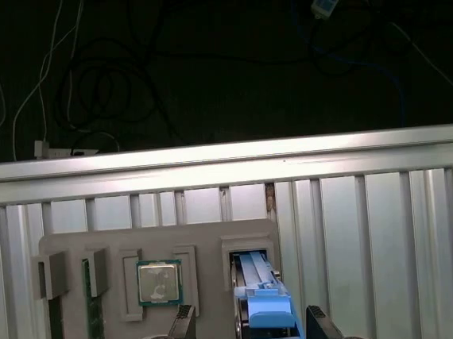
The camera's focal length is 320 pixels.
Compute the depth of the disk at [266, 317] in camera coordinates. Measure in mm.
about 115 mm
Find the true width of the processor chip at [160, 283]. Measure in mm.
about 36 mm
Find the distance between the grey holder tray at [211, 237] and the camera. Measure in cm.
about 26.9 cm
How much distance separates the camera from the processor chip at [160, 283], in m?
about 0.256 m
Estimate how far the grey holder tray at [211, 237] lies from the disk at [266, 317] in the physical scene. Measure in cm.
about 15.7 cm
